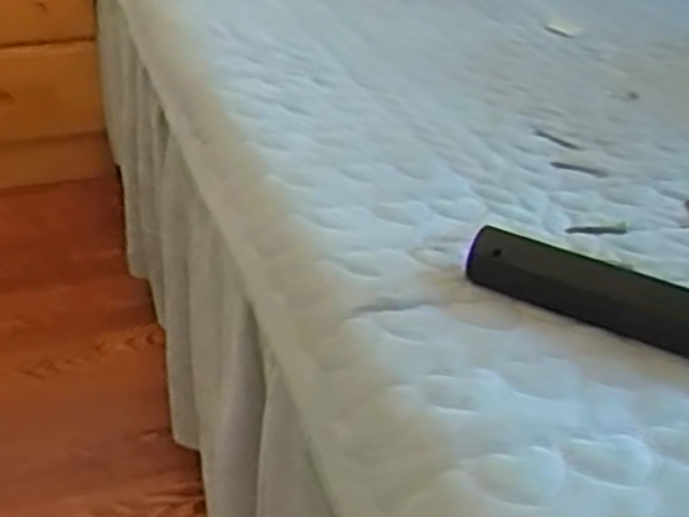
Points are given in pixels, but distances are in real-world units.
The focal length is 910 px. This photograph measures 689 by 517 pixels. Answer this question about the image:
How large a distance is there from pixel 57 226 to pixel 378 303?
1091mm

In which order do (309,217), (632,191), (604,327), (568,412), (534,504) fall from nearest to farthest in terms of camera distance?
(534,504) → (568,412) → (604,327) → (309,217) → (632,191)

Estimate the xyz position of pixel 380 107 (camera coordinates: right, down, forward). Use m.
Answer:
(0.031, -0.130, 0.789)

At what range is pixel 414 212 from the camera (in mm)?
618

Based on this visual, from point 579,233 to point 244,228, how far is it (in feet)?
0.762

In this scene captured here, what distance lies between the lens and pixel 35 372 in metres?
1.138

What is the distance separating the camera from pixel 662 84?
0.879 metres

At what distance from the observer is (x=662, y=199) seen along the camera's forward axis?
2.172 ft

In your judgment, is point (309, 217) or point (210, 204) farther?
point (210, 204)

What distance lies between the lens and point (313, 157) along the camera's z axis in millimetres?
691

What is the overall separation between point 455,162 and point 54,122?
3.230ft

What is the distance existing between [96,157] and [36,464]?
63.8 centimetres

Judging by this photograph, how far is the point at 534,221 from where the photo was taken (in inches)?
24.52

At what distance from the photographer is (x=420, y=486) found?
0.400 m

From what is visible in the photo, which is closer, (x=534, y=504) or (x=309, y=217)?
(x=534, y=504)

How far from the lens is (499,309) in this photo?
1.701 feet

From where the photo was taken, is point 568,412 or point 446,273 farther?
point 446,273

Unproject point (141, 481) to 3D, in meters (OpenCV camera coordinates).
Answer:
(-0.216, 0.237, 0.969)

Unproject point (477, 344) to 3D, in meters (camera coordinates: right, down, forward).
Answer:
(0.070, 0.045, 0.484)

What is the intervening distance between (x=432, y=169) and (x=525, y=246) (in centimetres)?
16.9

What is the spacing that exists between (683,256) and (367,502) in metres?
0.297

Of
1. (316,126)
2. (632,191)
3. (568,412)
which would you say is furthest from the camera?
(316,126)

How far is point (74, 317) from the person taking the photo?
1.234 meters
